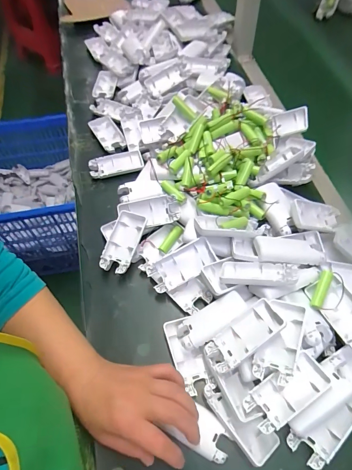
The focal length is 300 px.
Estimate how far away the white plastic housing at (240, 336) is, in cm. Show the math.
Edges: (213, 367), (276, 312)
Physical size ≈ 9.7 cm
Size in pixels = √((276 - 213)² + (367 - 312)²) = 84 px
Distance from the camera = focal length · physical size / size in pixels = 300 · 9.7 / 84 = 34.6 cm
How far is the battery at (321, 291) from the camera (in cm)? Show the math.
Edges: (328, 269), (314, 308)
Physical size ≈ 5.2 cm
Size in pixels = √((328 - 314)² + (308 - 269)²) = 41 px
Distance from the camera = focal length · physical size / size in pixels = 300 · 5.2 / 41 = 38.0 cm
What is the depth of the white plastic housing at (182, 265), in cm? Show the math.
Edges: (154, 287), (214, 253)
Physical size ≈ 9.6 cm
Size in pixels = √((214 - 154)² + (287 - 253)²) = 69 px
Distance from the camera = focal length · physical size / size in pixels = 300 · 9.6 / 69 = 41.7 cm
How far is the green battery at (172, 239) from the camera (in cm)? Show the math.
Edges: (180, 226), (161, 253)
Physical size ≈ 5.1 cm
Size in pixels = √((180 - 161)² + (253 - 226)²) = 33 px
Distance from the camera = focal length · physical size / size in pixels = 300 · 5.1 / 33 = 46.4 cm
